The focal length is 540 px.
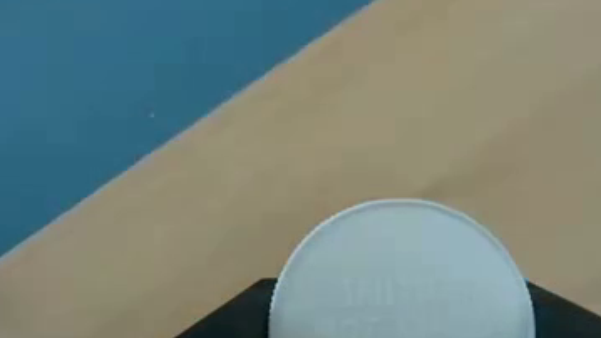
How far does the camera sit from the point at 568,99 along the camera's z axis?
0.649 ft

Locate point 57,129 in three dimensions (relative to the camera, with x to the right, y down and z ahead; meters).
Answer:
(-0.131, -0.021, 0.307)

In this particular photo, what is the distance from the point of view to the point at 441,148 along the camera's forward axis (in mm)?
200

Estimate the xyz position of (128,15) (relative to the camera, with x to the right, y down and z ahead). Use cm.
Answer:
(-10.0, -8.9, 33.3)

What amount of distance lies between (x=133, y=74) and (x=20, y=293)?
0.146m

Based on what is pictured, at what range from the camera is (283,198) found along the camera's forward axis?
204 millimetres

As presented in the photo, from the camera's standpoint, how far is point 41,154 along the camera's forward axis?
302 mm

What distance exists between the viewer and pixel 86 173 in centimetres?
29.3

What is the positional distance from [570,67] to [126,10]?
0.817ft

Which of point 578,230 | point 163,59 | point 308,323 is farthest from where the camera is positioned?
point 163,59

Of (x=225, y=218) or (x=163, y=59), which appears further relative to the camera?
(x=163, y=59)

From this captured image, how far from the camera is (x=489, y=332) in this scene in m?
0.085

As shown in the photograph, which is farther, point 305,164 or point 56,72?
point 56,72

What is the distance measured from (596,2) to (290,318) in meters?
0.194

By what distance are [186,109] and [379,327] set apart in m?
0.232

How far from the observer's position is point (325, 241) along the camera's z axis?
3.67 inches

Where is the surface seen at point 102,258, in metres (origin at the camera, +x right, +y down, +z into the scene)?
(-0.074, 0.034, 0.208)

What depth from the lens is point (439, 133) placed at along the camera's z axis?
0.661ft

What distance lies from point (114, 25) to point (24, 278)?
0.570 ft

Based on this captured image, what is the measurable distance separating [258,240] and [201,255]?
0.87 inches

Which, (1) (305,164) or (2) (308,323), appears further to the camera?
(1) (305,164)

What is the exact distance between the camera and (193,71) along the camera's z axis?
0.309m

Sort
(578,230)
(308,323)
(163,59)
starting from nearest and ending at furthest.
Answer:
1. (308,323)
2. (578,230)
3. (163,59)
